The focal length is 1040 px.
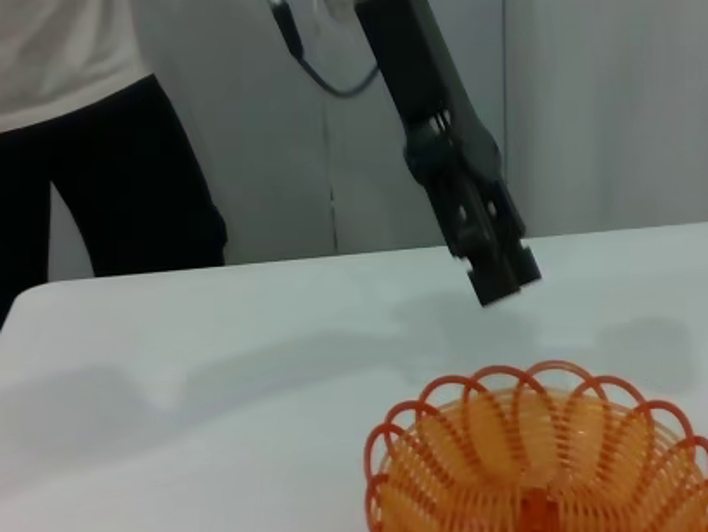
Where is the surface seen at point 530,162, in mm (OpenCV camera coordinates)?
(315, -186, 1861)

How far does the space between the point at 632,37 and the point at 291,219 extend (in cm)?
82.8

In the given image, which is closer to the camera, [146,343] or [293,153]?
[146,343]

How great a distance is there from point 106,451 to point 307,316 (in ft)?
0.610

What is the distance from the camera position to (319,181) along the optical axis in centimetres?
199.1

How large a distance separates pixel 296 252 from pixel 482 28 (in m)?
0.549

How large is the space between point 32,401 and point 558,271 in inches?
14.37

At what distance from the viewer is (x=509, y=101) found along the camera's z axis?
193.0 cm

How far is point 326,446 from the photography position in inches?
20.97

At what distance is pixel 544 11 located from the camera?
169.2 centimetres

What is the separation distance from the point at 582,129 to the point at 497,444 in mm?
1216

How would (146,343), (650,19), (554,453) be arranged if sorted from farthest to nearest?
(650,19)
(146,343)
(554,453)

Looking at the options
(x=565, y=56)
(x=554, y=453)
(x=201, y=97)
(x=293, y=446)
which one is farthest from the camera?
(x=201, y=97)

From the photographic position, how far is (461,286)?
72.4 cm

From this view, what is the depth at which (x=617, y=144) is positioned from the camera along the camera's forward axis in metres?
1.483

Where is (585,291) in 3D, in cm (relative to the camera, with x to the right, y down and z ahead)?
(15.8, 1.8, 70.5)

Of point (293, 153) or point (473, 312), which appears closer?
point (473, 312)

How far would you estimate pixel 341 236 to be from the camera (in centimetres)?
204.3

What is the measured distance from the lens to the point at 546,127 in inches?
69.43

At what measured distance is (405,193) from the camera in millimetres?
2017

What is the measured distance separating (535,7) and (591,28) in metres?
0.233

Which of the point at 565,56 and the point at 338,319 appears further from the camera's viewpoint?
the point at 565,56

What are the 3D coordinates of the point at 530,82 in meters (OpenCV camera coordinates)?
(0.304, -0.316, 1.800)
